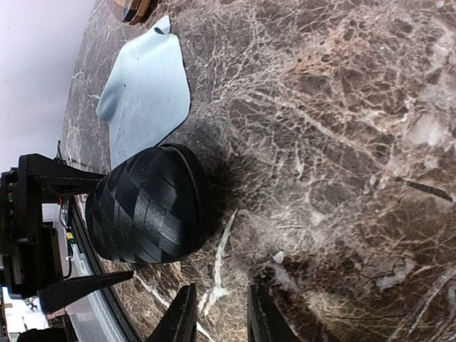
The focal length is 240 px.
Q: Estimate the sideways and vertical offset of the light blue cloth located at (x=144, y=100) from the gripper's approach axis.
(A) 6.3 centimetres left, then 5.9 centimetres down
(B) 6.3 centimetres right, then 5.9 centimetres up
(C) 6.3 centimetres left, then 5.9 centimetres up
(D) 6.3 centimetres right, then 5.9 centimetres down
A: (C) 6.3 centimetres left, then 5.9 centimetres up
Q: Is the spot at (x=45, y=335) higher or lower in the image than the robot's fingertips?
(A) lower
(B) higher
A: (A) lower
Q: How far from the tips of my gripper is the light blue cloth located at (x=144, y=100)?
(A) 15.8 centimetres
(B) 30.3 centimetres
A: (A) 15.8 centimetres
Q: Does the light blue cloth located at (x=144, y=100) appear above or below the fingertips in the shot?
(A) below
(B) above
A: (B) above
